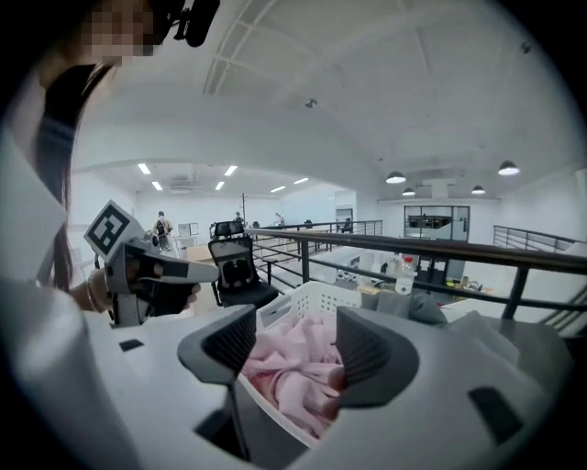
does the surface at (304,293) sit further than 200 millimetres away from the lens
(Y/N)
Y.
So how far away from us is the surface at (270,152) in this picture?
240.1 centimetres.
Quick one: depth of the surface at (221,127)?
176.4 centimetres.
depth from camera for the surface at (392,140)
283.6 centimetres.
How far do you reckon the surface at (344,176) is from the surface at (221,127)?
342.0 centimetres.
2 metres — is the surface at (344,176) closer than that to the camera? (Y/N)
N.
